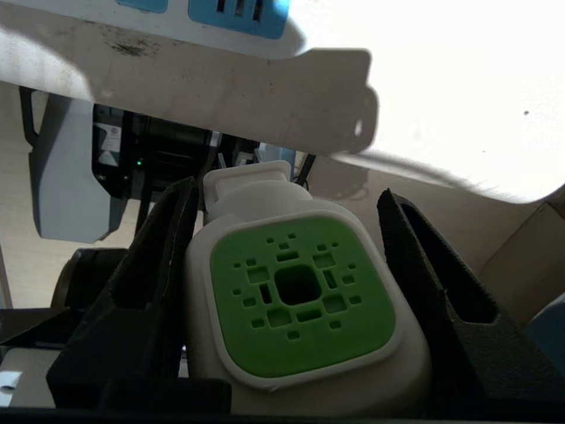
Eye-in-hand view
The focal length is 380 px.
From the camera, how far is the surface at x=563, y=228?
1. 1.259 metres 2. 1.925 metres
1
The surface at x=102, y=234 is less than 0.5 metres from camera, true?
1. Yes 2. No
2
